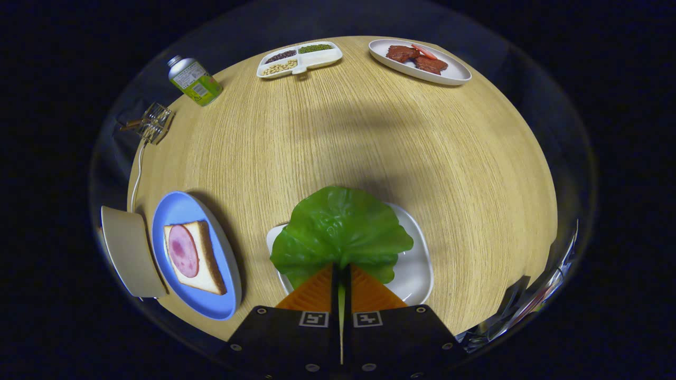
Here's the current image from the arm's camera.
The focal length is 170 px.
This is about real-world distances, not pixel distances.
- measured distance the spot at pixel (369, 132) to the spot at pixel (376, 110): 0.039 meters
- the spot at pixel (266, 270) depth: 0.161 meters
- lens-to-spot at pixel (398, 159) distance: 0.170 meters
- more distant of the spot at pixel (235, 139) / the spot at pixel (413, 183): the spot at pixel (235, 139)
- estimated depth of the spot at pixel (369, 132): 0.177 meters
